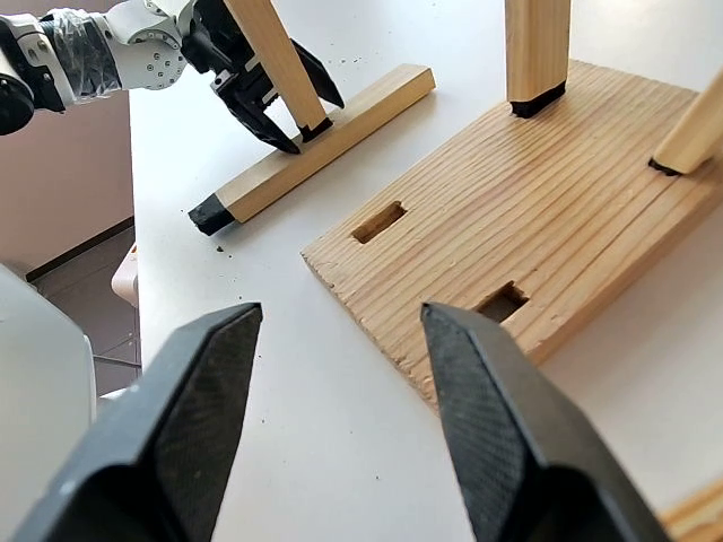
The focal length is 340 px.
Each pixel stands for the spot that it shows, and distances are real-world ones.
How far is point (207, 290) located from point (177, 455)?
21.5 cm

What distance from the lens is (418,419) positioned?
0.16 metres

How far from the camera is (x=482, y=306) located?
6.43 inches

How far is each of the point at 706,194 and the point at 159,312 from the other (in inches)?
13.02

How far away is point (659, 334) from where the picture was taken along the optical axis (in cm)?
14.8

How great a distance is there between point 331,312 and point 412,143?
151 millimetres

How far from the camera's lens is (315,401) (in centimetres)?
18.4

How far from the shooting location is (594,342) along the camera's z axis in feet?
0.51

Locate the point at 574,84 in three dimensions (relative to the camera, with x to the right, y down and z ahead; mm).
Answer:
(140, -132, 218)

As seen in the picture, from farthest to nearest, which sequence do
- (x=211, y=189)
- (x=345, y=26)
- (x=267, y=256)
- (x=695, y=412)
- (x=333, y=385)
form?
(x=345, y=26) → (x=211, y=189) → (x=267, y=256) → (x=333, y=385) → (x=695, y=412)

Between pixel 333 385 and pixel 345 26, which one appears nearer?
pixel 333 385

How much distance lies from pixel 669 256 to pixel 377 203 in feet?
0.50

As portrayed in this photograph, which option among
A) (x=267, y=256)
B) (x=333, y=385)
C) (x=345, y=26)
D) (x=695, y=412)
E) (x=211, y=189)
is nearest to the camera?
(x=695, y=412)

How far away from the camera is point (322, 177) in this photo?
0.921ft

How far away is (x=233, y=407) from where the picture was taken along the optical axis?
82 mm

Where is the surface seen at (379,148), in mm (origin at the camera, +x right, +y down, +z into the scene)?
(20, -115, 277)

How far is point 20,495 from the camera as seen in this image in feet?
0.41

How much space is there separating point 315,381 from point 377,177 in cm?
15.8

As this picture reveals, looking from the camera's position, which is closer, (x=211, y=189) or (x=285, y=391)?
(x=285, y=391)

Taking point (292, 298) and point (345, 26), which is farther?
point (345, 26)

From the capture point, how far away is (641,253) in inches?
5.91

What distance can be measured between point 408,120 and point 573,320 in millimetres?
211

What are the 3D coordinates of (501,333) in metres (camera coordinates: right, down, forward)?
(0.032, 0.009, 0.076)
